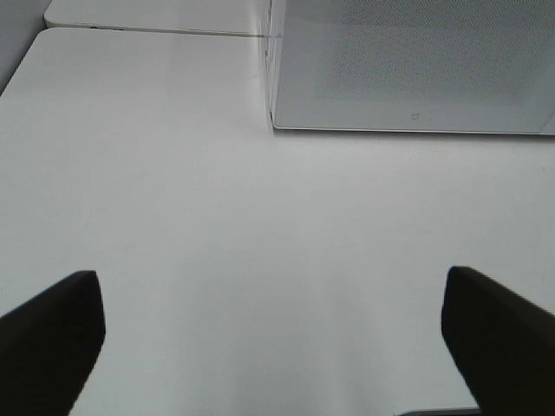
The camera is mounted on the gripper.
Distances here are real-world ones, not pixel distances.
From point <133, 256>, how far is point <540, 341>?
roughly 38.8 centimetres
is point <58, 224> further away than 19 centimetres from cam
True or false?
true
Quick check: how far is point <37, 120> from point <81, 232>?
roughly 19.4 centimetres
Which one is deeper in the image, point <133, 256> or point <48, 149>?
point <48, 149>
